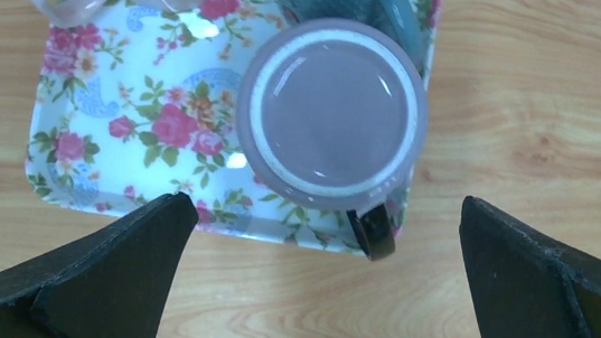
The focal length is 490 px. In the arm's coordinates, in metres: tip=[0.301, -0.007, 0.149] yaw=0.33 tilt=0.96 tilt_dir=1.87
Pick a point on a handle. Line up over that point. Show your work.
Handle: pixel (73, 11)
Going straight down, the gripper lands at: (313, 198)
Error right in the picture ≈ -0.129 m
Error up in the picture ≈ 0.095 m
Picture right, in the arm's axes = (cos(yaw), sin(yaw)) = (cos(0.33), sin(0.33)) = (0.946, 0.324)
Picture up, in the arm's axes = (-sin(yaw), cos(yaw)) = (-0.324, 0.946)
Move = error right × picture right + error up × picture up = -0.129 × (0.946, 0.324) + 0.095 × (-0.324, 0.946) = (-0.153, 0.048) m
Target = tip + move = (0.301, -0.007) + (-0.153, 0.048) = (0.148, 0.041) m
Distance to move = √((-0.153)² + 0.048²) = 0.160 m
Lined up before moving (within 0.02 m)? 0.160 ≥ 0.02, so no
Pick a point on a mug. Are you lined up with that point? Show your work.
Mug: pixel (330, 97)
Going straight down, the gripper lands at: (313, 198)
Error right in the picture ≈ 0.006 m
Error up in the picture ≈ 0.041 m
Picture right, in the arm's axes = (cos(yaw), sin(yaw)) = (cos(0.33), sin(0.33)) = (0.946, 0.324)
Picture up, in the arm's axes = (-sin(yaw), cos(yaw)) = (-0.324, 0.946)
Move = error right × picture right + error up × picture up = 0.006 × (0.946, 0.324) + 0.041 × (-0.324, 0.946) = (-0.008, 0.041) m
Target = tip + move = (0.301, -0.007) + (-0.008, 0.041) = (0.293, 0.034) m
Distance to move = √((-0.008)² + 0.041²) = 0.042 m
Lined up (within 0.02 m)? 0.042 ≥ 0.02, so no
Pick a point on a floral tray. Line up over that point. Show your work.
Floral tray: pixel (132, 137)
Going straight down, the gripper lands at: (313, 198)
Error right in the picture ≈ -0.103 m
Error up in the picture ≈ 0.030 m
Picture right, in the arm's axes = (cos(yaw), sin(yaw)) = (cos(0.33), sin(0.33)) = (0.946, 0.324)
Picture up, in the arm's axes = (-sin(yaw), cos(yaw)) = (-0.324, 0.946)
Move = error right × picture right + error up × picture up = -0.103 × (0.946, 0.324) + 0.030 × (-0.324, 0.946) = (-0.107, -0.005) m
Target = tip + move = (0.301, -0.007) + (-0.107, -0.005) = (0.194, -0.012) m
Distance to move = √((-0.107)² + (-0.005)²) = 0.107 m
Lined up before moving (within 0.02 m)? 0.107 ≥ 0.02, so no
